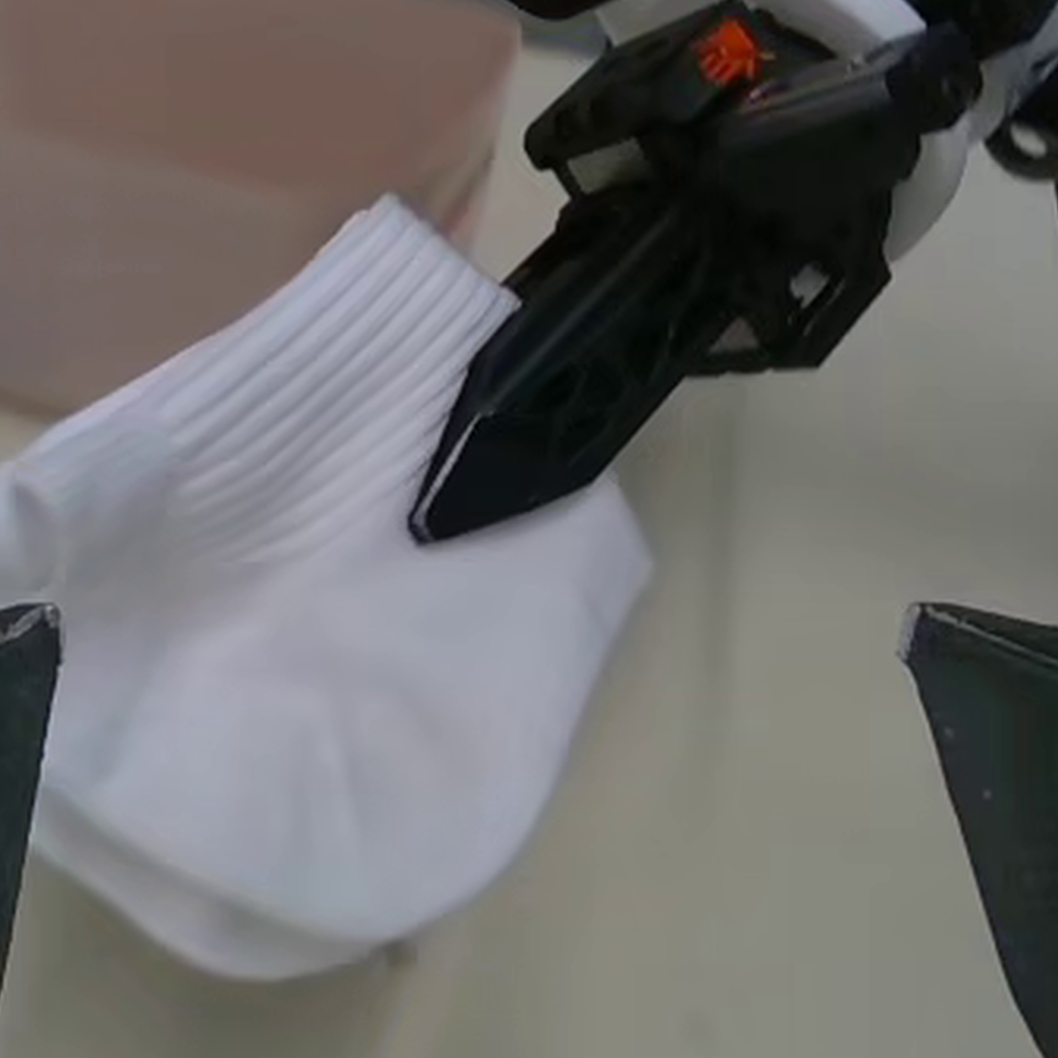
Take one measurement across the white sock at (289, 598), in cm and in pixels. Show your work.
True size ≈ 8.6 cm
Edge pixels: (148, 376), (476, 893)
Size in pixels = √((476 - 148)² + (893 - 376)²) = 612 px
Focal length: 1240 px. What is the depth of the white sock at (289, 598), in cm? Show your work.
Depth = focal length × true size / size in pixels = 1240 × 8.6 / 612 = 17.4 cm
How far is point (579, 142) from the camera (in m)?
0.207
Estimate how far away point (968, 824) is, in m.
0.093
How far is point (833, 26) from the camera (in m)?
0.200
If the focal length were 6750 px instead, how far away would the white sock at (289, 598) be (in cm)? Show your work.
Depth = focal length × true size / size in pixels = 6750 × 8.6 / 612 = 94.9 cm
